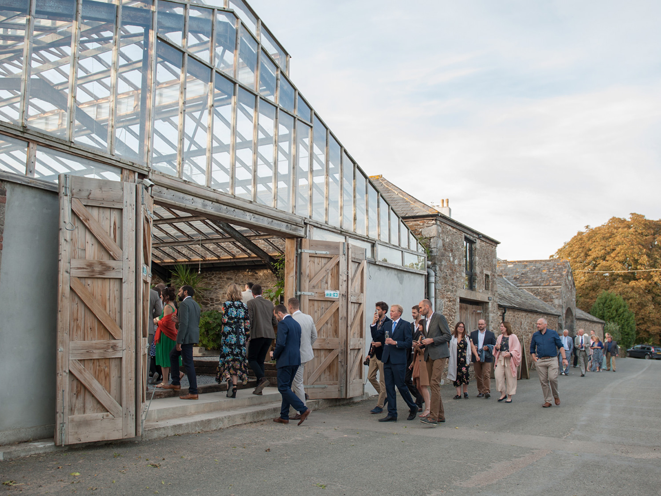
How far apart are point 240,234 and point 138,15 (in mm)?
7381

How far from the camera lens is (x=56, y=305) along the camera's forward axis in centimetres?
612

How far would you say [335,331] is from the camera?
34.1 ft

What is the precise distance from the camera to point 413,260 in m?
14.9

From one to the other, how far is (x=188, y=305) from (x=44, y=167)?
302 centimetres

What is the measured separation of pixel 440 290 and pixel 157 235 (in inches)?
316

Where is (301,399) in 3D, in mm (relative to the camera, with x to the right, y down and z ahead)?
(-437, 2246, 8308)

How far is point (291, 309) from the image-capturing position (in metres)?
8.45

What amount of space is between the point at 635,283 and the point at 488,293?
99.5 ft

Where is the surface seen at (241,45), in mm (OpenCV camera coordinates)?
(-1501, -3387, 9523)

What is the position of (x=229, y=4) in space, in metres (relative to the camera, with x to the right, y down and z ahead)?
(-1.68, -4.03, 9.40)

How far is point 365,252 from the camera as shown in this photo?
12.1 metres

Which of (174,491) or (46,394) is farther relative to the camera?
(46,394)

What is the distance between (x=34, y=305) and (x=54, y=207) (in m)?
1.12

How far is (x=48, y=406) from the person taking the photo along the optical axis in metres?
6.07

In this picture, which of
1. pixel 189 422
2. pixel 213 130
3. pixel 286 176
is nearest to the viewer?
pixel 189 422

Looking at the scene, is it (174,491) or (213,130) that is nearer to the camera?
(174,491)

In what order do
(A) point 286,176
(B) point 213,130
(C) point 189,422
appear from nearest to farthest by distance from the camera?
(C) point 189,422 → (B) point 213,130 → (A) point 286,176

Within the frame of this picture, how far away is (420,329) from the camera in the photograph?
9296 mm

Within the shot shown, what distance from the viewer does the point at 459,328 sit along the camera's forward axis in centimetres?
1259

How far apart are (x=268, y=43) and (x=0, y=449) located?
7.82 meters

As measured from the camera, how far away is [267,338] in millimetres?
8996

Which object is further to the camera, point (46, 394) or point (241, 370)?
point (241, 370)
